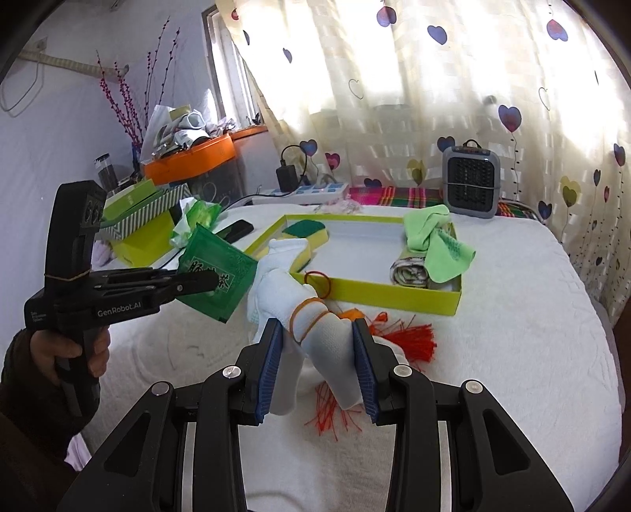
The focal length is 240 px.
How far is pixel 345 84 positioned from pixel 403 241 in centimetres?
37.5

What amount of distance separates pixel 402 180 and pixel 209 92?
2.117 feet

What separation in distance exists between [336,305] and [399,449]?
0.22 meters

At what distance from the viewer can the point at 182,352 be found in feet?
0.80

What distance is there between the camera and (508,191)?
44.0 cm

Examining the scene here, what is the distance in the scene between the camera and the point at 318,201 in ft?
1.83

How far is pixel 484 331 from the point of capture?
191 mm

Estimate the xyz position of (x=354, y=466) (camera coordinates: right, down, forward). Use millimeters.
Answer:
(29, 143, 125)

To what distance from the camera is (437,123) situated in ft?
1.36

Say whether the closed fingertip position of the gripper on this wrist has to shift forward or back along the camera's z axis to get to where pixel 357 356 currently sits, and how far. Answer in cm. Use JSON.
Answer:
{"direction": "back", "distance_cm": 3.1}

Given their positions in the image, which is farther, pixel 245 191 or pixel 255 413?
pixel 245 191

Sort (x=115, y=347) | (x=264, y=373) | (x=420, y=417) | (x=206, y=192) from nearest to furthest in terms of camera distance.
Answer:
1. (x=420, y=417)
2. (x=264, y=373)
3. (x=115, y=347)
4. (x=206, y=192)

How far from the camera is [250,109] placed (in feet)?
2.25

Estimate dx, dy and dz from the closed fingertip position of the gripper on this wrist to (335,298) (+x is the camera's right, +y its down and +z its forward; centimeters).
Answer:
(2.3, 0.1, 13.7)

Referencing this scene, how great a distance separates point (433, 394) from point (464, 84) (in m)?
0.58

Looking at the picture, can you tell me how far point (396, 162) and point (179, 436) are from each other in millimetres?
617

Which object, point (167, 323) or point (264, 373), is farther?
point (167, 323)

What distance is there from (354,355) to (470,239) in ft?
1.06

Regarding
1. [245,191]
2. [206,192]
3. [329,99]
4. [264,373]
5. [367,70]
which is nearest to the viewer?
[264,373]

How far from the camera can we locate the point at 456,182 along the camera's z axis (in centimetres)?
37.7

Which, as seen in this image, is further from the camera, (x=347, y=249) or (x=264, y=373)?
(x=347, y=249)

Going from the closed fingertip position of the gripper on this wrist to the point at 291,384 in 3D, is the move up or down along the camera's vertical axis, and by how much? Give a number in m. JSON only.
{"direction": "down", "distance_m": 0.030}

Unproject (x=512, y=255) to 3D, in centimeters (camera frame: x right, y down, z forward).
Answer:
(29.0, -1.3, 26.8)

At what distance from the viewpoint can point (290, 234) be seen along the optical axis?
0.36 m

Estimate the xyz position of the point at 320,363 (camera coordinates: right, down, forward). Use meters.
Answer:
(0.003, 0.044, 0.102)

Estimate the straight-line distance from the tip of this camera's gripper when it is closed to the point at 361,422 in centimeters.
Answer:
9.5

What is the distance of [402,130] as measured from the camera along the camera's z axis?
477 millimetres
